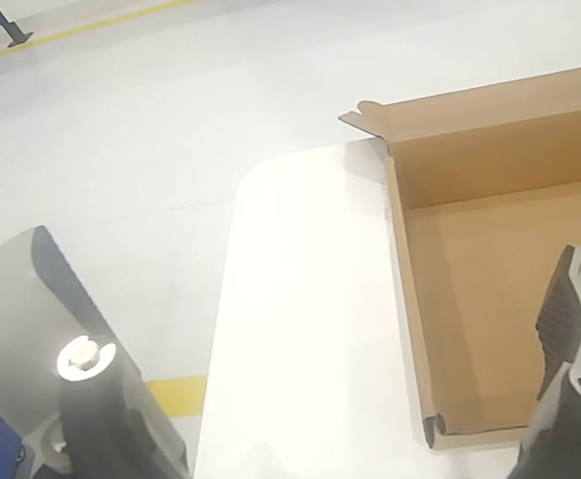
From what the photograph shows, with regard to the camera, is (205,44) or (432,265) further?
(205,44)

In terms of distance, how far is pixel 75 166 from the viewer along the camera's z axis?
2.086 metres

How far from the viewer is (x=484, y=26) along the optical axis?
183.3cm

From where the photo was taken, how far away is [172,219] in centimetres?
166.7

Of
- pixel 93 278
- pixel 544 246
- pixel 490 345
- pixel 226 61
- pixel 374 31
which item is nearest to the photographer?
pixel 490 345

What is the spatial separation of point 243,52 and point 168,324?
5.002 feet

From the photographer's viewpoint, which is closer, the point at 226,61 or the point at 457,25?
the point at 457,25

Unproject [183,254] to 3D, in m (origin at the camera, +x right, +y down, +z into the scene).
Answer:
(-0.354, 0.049, 1.547)

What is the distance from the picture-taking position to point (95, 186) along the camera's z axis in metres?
1.940

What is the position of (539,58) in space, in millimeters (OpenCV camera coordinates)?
(955, -700, 1598)

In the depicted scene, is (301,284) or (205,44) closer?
(301,284)

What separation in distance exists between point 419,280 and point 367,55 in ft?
6.004

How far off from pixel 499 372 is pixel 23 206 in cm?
212.8

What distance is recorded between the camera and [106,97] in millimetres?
2426

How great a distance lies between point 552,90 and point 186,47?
250.0 centimetres

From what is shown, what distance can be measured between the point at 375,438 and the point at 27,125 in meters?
2.708

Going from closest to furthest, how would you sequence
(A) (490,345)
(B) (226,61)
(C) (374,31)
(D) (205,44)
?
(A) (490,345) < (C) (374,31) < (B) (226,61) < (D) (205,44)

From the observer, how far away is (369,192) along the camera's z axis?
1.461 ft

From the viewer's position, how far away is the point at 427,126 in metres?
0.382

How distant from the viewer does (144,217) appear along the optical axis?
1.719m

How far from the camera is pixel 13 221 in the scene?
1945 millimetres

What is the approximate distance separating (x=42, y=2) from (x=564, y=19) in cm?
341.3

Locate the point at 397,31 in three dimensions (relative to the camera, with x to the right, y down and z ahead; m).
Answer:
(0.497, -0.972, 2.021)
